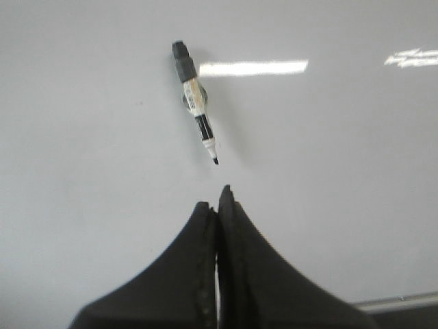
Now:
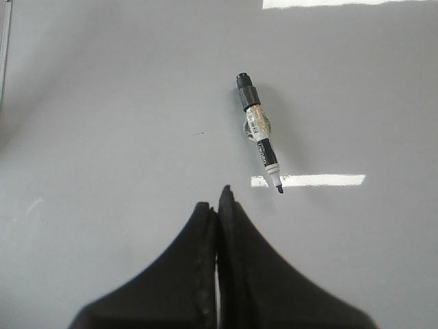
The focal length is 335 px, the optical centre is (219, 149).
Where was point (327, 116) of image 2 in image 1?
[262, 84]
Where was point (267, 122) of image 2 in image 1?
[204, 94]
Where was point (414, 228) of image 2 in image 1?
[328, 183]
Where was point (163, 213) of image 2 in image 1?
[108, 183]
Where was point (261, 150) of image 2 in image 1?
[198, 125]
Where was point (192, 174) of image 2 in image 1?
[133, 145]
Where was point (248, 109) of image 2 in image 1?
[185, 83]
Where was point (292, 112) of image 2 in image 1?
[229, 80]
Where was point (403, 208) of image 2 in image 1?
[321, 167]
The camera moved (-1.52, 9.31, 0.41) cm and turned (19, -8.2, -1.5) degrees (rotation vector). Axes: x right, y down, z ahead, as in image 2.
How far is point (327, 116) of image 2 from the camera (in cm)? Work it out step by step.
Match in image 1: (262, 84)
Lens distortion: small
Without the rotation = (262, 84) rotated by (-19, 8.2, 1.5) degrees = (312, 198)
Disparity in y = 198 − 116 = 82 px
Pixels from centre = 198 − 149 = 49 px
Depth = (focal length × move down − pixels from centre × move ahead) ÷ disparity = (335 × 9.31 − 49 × 0.41) ÷ 82 = (3118.85 − 20.09) ÷ 82 = 3098.76 ÷ 82 = 37.8 cm
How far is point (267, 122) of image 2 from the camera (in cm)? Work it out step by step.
Match in image 1: (204, 94)
Lens distortion: small
Without the rotation = (204, 94) rotated by (-19, 8.2, 1.5) degrees = (252, 207)
Disparity in y = 207 − 122 = 85 px
Pixels from centre = 207 − 149 = 58 px
Depth = (focal length × move down − pixels from centre × move ahead) ÷ disparity = (335 × 9.31 − 58 × 0.41) ÷ 85 = (3118.85 − 23.78) ÷ 85 = 3095.07 ÷ 85 = 36.4 cm
